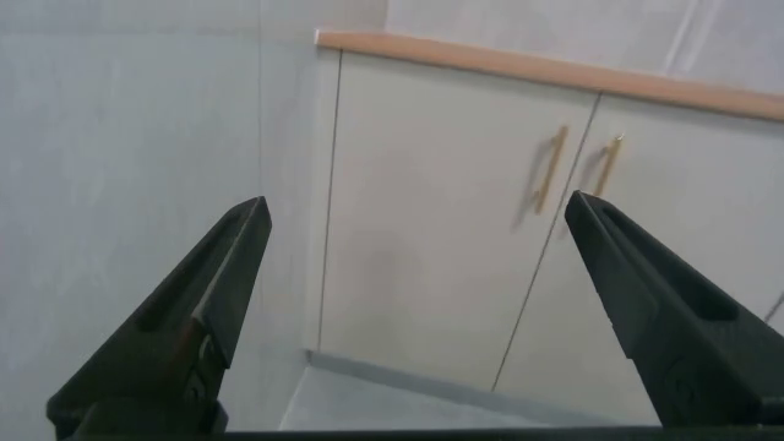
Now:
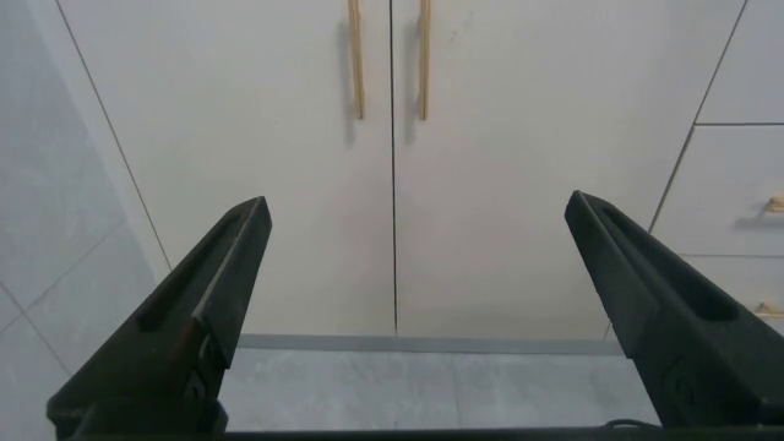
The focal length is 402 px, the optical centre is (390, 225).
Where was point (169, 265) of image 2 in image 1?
[324, 294]
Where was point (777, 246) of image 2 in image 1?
out of view
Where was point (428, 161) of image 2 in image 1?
[573, 252]
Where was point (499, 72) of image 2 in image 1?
[650, 199]
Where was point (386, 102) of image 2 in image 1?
[556, 203]
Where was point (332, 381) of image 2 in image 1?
[425, 422]
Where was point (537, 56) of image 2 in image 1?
[683, 193]
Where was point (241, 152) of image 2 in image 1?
[427, 218]
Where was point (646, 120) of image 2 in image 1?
[756, 253]
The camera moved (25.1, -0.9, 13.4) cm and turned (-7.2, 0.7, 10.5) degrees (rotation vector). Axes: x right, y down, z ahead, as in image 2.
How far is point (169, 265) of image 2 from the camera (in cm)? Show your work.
In image 1: (324, 294)
Lens distortion: small
Without the rotation = (324, 294) rotated by (7.2, -0.7, -10.5) degrees = (329, 254)
Disparity in x = 329 − 169 = 160 px
Pixels from centre = 329 − 390 = -61 px
Depth = (focal length × move right − pixels from centre × move ahead) ÷ disparity = (402 × 25.1 − (-61) × 13.4) ÷ 160 = (10090.2 − (-817.4)) ÷ 160 = 10907.6 ÷ 160 = 68.2 cm
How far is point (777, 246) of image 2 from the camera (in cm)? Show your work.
In image 1: out of view, so can't triangulate
Estimated depth ≈ 61.8 cm
